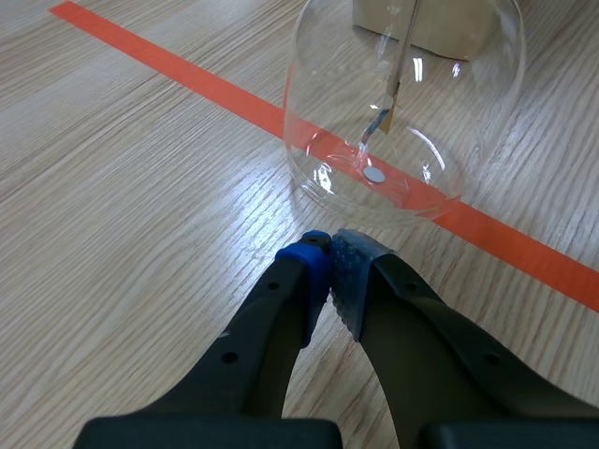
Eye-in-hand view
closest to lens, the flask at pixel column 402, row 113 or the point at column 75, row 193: the point at column 75, row 193
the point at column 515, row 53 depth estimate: 10.0 in
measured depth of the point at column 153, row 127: 8.4 in
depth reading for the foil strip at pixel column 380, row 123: 8.3 in
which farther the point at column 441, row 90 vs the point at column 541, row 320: the point at column 441, row 90
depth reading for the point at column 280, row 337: 3.1 in
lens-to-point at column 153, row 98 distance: 8.9 in
